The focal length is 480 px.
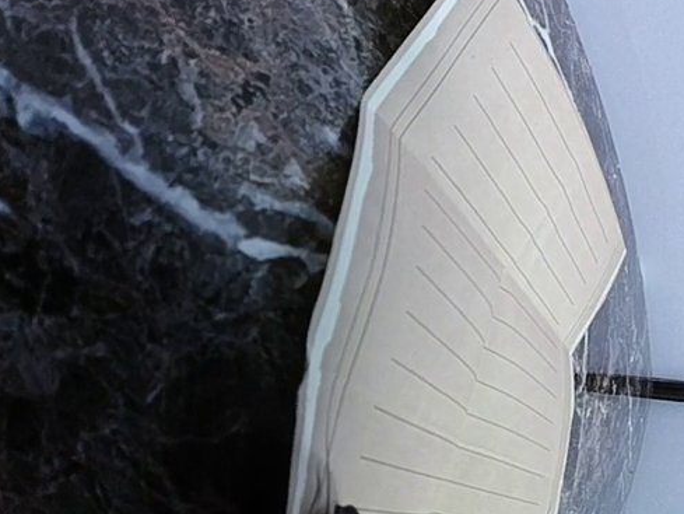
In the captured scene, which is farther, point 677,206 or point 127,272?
point 677,206

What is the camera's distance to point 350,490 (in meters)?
0.10

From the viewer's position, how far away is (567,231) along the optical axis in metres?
0.21

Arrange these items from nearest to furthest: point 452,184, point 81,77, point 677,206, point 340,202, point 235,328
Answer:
point 81,77 < point 235,328 < point 340,202 < point 452,184 < point 677,206

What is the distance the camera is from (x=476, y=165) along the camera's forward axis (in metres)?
0.15

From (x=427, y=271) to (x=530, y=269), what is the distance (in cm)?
7.5

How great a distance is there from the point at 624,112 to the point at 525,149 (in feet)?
0.93

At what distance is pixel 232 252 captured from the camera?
0.285 feet

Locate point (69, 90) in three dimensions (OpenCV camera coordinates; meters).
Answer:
(-0.042, -0.027, 0.063)

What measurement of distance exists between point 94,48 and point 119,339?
4.8 cm

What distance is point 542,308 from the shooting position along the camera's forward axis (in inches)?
7.65

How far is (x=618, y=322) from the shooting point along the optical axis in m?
0.37

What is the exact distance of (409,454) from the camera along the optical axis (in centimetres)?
12.4

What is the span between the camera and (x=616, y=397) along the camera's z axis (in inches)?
15.36

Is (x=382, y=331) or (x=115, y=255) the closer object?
(x=115, y=255)

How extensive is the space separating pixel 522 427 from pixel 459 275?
0.09 m

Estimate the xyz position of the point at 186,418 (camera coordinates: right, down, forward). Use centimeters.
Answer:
(-2.7, 2.9, 7.9)

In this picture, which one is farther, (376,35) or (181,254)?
(376,35)

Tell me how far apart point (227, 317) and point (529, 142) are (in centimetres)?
14.3

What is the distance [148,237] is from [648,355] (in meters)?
0.74

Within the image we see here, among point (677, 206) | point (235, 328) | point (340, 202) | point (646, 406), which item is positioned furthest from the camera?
point (646, 406)

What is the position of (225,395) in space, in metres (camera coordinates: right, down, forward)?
(-0.021, 0.026, 0.085)

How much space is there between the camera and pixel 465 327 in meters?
0.14
